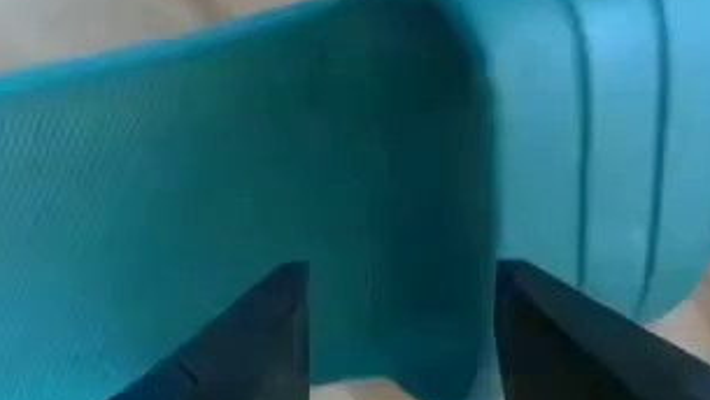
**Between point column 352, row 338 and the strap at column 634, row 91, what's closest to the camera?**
the strap at column 634, row 91

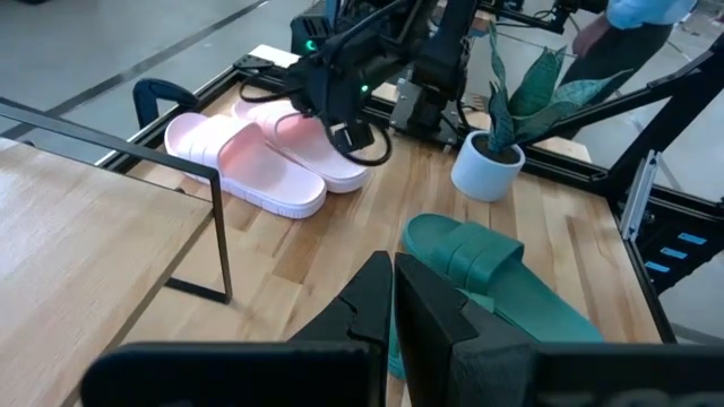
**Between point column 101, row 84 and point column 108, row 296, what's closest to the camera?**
point column 108, row 296

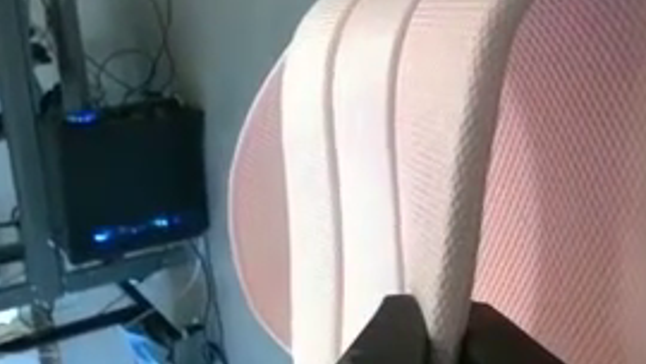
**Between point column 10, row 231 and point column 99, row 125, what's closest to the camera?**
point column 99, row 125

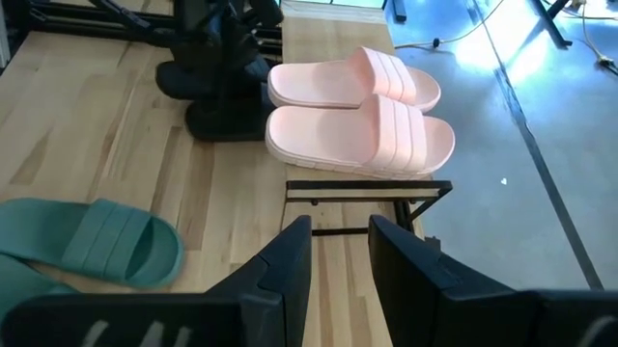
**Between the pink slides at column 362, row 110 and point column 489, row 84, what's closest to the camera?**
the pink slides at column 362, row 110

